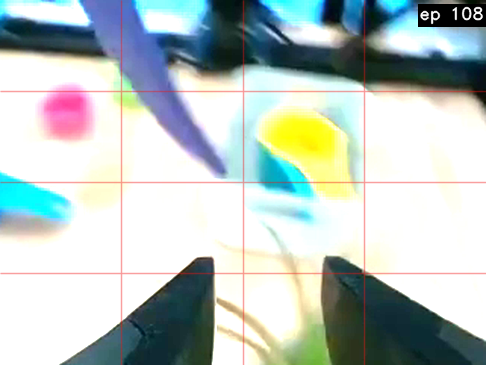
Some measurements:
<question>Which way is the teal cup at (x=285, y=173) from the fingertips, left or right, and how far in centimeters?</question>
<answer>Right: 5 cm.</answer>
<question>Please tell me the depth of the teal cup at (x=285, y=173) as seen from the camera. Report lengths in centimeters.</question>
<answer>45 cm.</answer>
